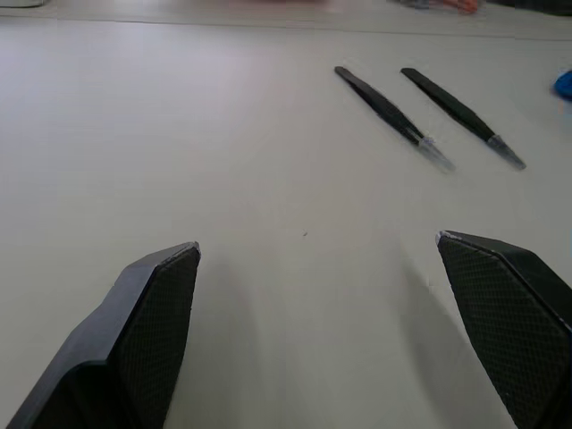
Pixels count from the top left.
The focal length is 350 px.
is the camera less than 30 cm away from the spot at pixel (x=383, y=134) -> yep
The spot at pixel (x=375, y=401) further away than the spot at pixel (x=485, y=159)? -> nope
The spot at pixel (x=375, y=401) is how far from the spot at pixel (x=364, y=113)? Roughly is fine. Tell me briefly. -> About 16 cm.
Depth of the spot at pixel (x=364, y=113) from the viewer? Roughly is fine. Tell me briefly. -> Somewhere near 21 cm.
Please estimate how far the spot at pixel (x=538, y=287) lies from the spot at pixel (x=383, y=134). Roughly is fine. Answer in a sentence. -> It's about 14 cm.
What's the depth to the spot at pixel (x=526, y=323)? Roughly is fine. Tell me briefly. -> Around 6 cm.
